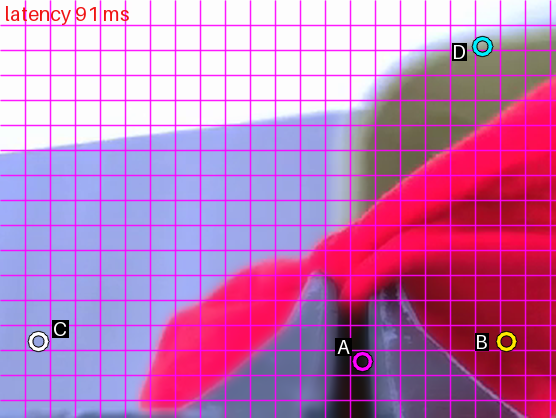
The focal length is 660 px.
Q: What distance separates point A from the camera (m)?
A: ~0.094 m
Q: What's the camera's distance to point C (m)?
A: ~0.648 m
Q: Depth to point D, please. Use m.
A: ~0.399 m
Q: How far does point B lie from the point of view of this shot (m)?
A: ~0.142 m
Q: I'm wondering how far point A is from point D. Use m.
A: ~0.349 m
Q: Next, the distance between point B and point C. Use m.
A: ~0.580 m
